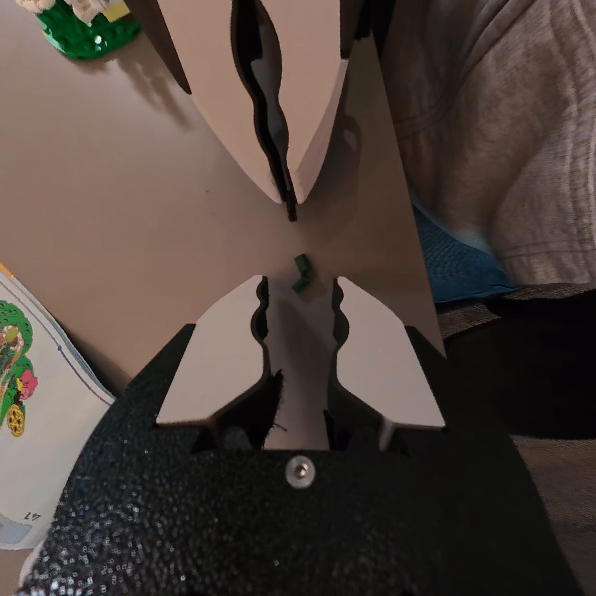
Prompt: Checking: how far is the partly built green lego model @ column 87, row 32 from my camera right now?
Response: 159 millimetres

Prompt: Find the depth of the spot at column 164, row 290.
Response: 162 millimetres

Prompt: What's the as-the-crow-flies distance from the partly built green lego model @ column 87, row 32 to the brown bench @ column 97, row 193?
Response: 99 millimetres

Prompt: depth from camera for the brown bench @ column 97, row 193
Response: 167 millimetres

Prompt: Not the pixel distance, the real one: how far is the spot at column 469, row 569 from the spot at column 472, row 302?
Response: 386 millimetres

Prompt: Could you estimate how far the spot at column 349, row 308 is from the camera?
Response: 102 millimetres

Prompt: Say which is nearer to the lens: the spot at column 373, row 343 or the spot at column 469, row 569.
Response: the spot at column 469, row 569

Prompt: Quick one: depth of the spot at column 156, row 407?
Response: 65 millimetres

